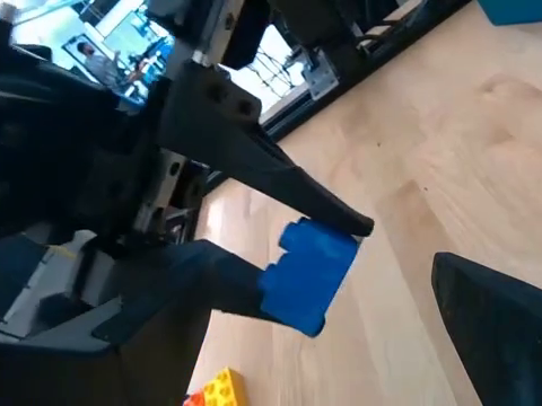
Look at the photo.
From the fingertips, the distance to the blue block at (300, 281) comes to 10 mm.
